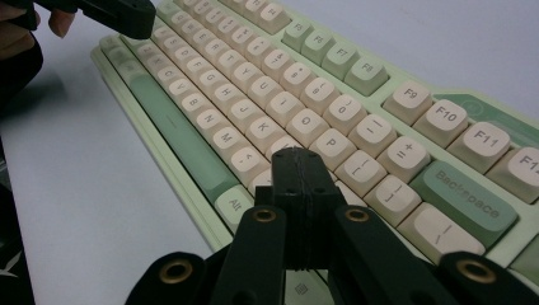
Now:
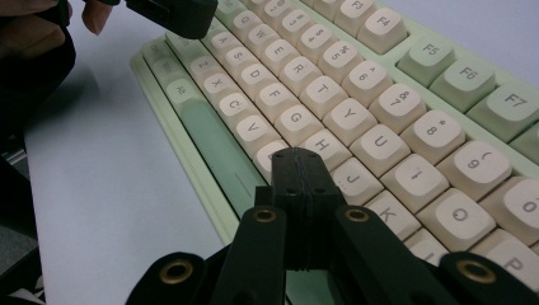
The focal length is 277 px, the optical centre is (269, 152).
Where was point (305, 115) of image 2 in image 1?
[218, 73]
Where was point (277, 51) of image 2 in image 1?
[202, 35]
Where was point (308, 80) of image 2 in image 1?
[222, 52]
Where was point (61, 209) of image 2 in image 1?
[34, 170]
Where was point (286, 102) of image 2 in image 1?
[206, 67]
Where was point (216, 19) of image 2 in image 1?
[158, 18]
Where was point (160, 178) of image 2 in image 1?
[117, 139]
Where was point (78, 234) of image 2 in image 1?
[49, 186]
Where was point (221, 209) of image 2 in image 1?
[159, 141]
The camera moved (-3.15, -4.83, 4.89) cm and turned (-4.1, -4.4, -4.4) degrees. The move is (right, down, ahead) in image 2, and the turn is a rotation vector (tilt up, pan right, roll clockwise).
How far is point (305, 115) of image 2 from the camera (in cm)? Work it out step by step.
Match in image 1: (218, 73)
Lens distortion: small
Without the rotation = (218, 73) rotated by (4.1, 4.4, 4.4) degrees = (246, 49)
Disparity in y = 49 - 115 = -66 px
Pixels from centre = 49 - 152 = -103 px
Depth = (focal length * move down - pixels from centre * move ahead) / disparity = (277 * (-4.83) - (-103) * 4.89) / (-66) = (-1337.91 - (-503.67)) / (-66) = -834.24 / (-66) = 12.6 cm
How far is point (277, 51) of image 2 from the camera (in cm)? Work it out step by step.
Match in image 1: (202, 35)
Lens distortion: small
Without the rotation = (202, 35) rotated by (4.1, 4.4, 4.4) degrees = (232, 9)
Disparity in x = 232 - 277 = -45 px
Pixels from centre = 232 - 269 = -37 px
Depth = (focal length * move right - pixels from centre * move ahead) / disparity = (277 * (-3.15) - (-37) * 4.89) / (-45) = (-872.55 - (-180.93)) / (-45) = -691.62 / (-45) = 15.4 cm
